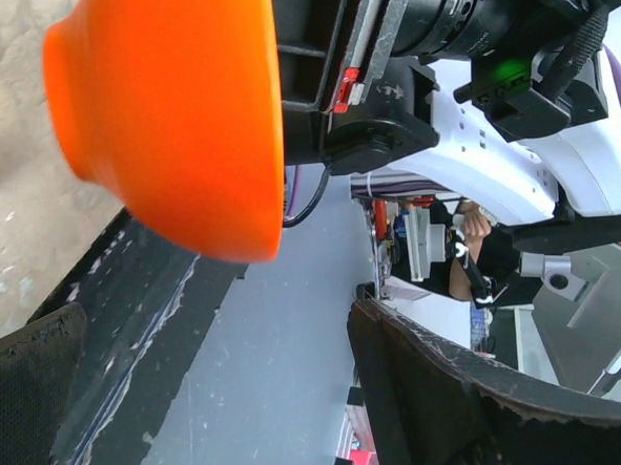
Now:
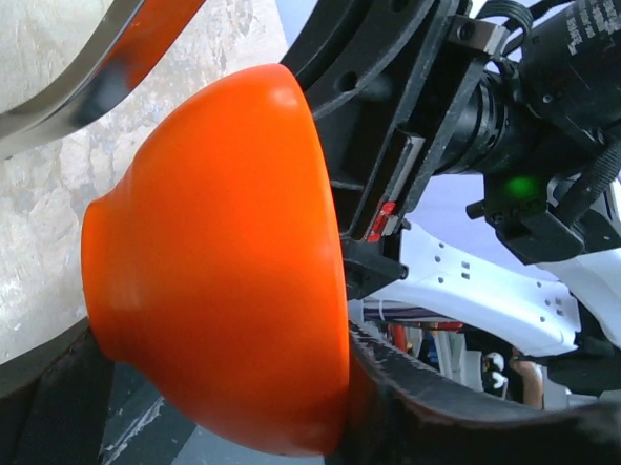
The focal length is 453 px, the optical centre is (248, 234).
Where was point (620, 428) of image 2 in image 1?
on the gripper
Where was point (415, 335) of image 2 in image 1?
[392, 210]
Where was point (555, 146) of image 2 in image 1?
moved
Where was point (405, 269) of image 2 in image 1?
[437, 136]
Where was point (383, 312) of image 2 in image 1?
[370, 188]
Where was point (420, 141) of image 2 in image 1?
moved
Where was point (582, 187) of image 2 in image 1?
moved
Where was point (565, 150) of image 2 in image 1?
moved
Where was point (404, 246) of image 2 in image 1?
[436, 104]
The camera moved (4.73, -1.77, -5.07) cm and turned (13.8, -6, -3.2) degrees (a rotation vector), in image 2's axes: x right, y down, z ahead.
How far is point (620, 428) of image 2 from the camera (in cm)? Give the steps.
In image 1: it moves with the camera, so can't triangulate
Depth by eye: about 3.4 cm
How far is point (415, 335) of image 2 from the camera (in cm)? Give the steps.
In image 1: (392, 210)
Lens distortion: small
Without the rotation = (392, 210) rotated by (-13.8, 6, 3.2) degrees = (448, 332)
Parallax in x = 448 - 415 = 33 px
Pixels from centre = 448 - 248 = 200 px
Depth = (focal length * move right - pixels from centre * move ahead) / parallax = (453 * 4.73 - 200 * (-5.07)) / 33 = (2142.69 - (-1014)) / 33 = 3156.69 / 33 = 95.7 cm
